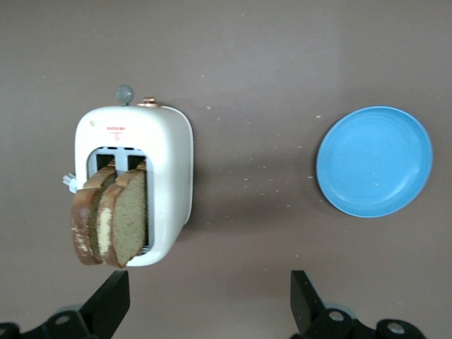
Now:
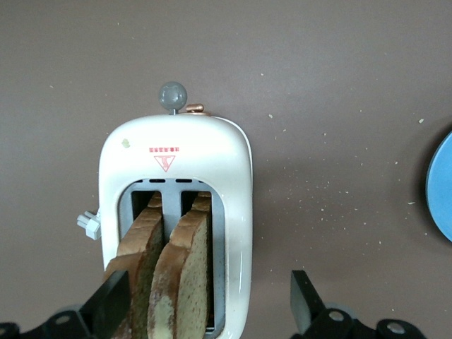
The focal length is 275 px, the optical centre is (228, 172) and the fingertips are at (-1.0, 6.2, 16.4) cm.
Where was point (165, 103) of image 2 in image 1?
[118, 98]
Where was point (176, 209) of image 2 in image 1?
[125, 166]
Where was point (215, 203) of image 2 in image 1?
[148, 164]
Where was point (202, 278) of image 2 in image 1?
[139, 210]
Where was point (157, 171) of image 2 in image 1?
[112, 142]
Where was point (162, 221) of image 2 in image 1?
[115, 174]
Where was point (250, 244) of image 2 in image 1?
[172, 191]
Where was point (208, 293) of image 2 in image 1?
[146, 223]
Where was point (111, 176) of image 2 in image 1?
[83, 143]
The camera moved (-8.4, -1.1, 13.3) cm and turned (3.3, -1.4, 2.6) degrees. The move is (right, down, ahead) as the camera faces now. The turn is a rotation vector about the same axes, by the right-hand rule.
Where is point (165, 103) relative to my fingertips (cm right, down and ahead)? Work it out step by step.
In image 1: (118, 98)
Lens distortion: small
Corrected for the turn = (118, 98) rotated by (-3.3, 1.4, -2.6) degrees = (124, 120)
Disparity in x = 124 - 165 = -41 px
Pixels from centre = 124 - 228 = -104 px
Depth = (focal length · move right - pixels from centre · move ahead) / disparity = (275 · (-8.4) - (-104) · 13.3) / (-41) = (-2310 - (-1383.2)) / (-41) = -926.8 / (-41) = 22.6 cm
Right of the camera = (x - centre x) · depth / focal length = (165 - 228) · 22.6 / 275 = -5.2 cm
Down from the camera = (y - centre y) · depth / focal length = (103 - 172) · 22.6 / 275 = -5.7 cm
Offset = (right, down, depth) - fingertips = (-5.2, -5.7, 22.6) - (-1.0, 6.2, 16.4) = (-4.2, -11.9, 6.2) cm
Between the fingers? no
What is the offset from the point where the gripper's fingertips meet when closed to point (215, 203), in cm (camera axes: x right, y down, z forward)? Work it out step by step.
In image 1: (148, 164)
Lens distortion: small
Corrected for the turn = (148, 164) rotated by (-3.3, 1.4, -2.6) degrees = (155, 183)
Disparity in x = 155 - 215 = -60 px
Pixels from centre = 155 - 228 = -73 px
Depth = (focal length · move right - pixels from centre · move ahead) / disparity = (275 · (-8.4) - (-73) · 13.3) / (-60) = (-2310 - (-970.9)) / (-60) = -1339.1 / (-60) = 22.3 cm
Right of the camera = (x - centre x) · depth / focal length = (215 - 228) · 22.3 / 275 = -1.1 cm
Down from the camera = (y - centre y) · depth / focal length = (203 - 172) · 22.3 / 275 = 2.5 cm
Offset = (right, down, depth) - fingertips = (-1.1, 2.5, 22.3) - (-1.0, 6.2, 16.4) = (-0.1, -3.7, 5.9) cm
Between the fingers? no
